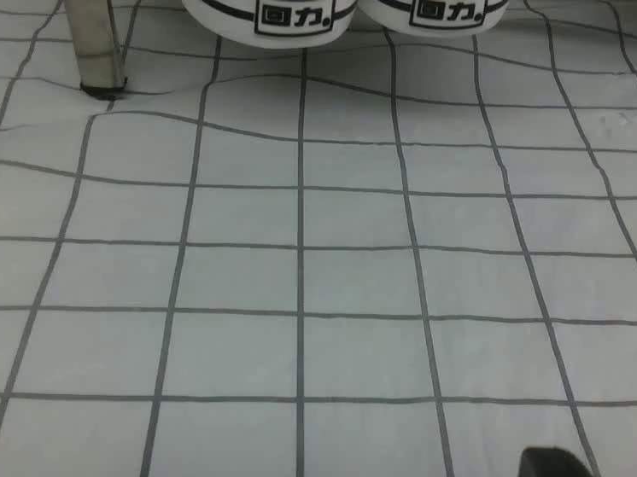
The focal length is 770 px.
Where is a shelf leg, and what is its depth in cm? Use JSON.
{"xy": [96, 43], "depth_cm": 36.5}
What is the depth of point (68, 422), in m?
0.249
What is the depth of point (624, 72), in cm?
43.5
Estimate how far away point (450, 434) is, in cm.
25.6
